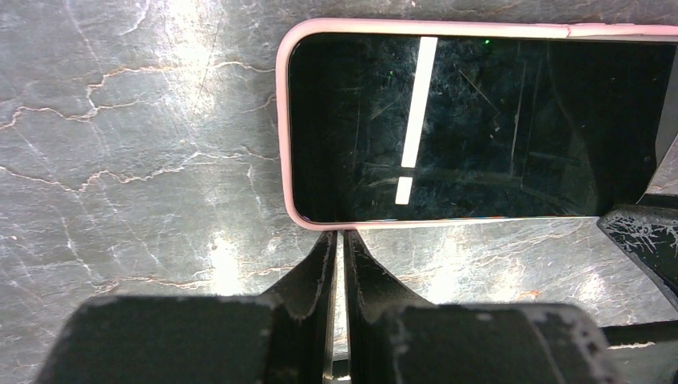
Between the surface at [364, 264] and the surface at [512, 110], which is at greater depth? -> The surface at [512, 110].
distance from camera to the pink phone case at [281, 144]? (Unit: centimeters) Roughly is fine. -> 12 centimetres.
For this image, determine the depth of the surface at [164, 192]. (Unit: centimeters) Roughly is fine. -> 13 centimetres.
